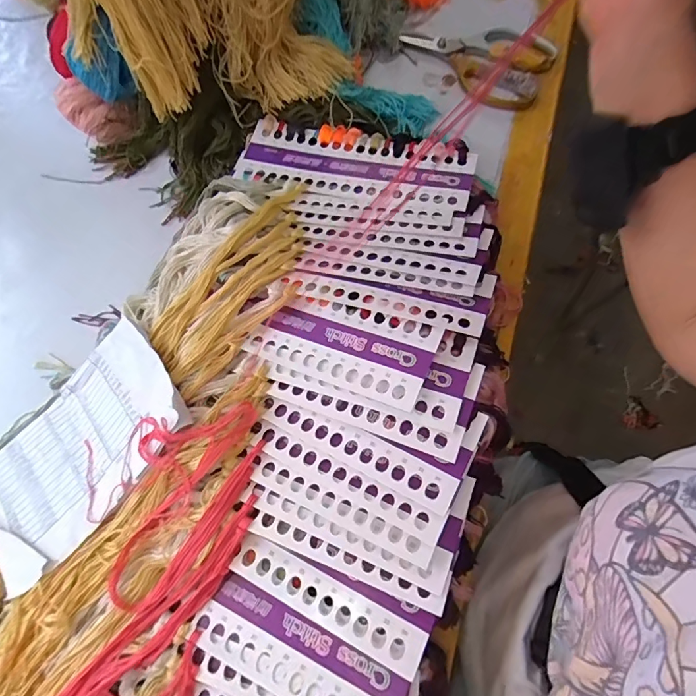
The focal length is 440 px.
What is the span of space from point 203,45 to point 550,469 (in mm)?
562

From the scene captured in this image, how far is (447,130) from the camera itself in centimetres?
51.5

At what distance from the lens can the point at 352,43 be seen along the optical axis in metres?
0.503

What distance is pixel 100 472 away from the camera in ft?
1.213

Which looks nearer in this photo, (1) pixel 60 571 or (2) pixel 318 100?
(1) pixel 60 571

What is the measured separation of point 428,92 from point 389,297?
32.7cm

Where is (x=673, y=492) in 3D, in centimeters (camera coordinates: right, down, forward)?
(15.1, 6.7, 20.4)

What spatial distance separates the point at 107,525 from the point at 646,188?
1.499ft

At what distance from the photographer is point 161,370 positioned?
0.376 m

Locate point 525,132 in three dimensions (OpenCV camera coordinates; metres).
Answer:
(0.204, -0.248, 0.505)

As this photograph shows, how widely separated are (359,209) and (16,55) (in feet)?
1.699

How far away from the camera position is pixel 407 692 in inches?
11.39

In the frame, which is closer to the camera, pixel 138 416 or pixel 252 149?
pixel 138 416

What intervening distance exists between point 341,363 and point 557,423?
1044 mm

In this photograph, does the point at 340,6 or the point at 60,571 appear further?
the point at 340,6

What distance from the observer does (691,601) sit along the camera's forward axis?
17.8 cm

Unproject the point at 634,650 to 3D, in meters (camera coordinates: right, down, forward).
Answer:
(0.123, 0.130, 0.189)

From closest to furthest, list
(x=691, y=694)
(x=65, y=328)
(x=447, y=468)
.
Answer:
(x=691, y=694), (x=447, y=468), (x=65, y=328)

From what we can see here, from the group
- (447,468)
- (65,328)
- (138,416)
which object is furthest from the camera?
(65,328)

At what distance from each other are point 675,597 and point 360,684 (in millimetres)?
207

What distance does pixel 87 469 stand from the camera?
1.236 ft

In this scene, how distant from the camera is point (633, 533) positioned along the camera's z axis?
20.7 cm

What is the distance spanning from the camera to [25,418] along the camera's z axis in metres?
0.436
